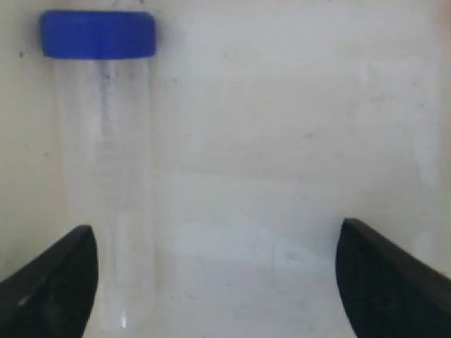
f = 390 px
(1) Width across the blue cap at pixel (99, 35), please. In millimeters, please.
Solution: Around 13 mm across.
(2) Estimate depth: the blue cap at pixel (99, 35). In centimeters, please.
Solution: Estimated at 11.3 cm.
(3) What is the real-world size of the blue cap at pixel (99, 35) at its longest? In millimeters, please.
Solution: I make the blue cap at pixel (99, 35) about 34 mm.
